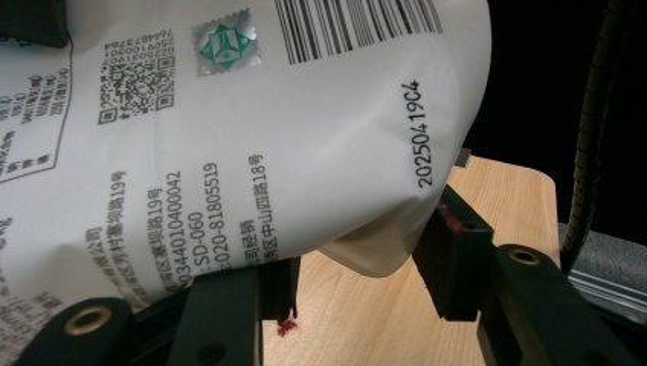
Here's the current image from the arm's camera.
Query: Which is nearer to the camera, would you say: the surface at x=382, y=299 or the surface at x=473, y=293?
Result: the surface at x=473, y=293
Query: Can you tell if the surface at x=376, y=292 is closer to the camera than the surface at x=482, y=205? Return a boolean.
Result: true
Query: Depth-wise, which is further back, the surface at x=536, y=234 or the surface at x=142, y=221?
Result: the surface at x=536, y=234
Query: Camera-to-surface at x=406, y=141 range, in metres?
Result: 0.057 m
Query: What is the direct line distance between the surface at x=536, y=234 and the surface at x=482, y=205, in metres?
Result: 0.047 m
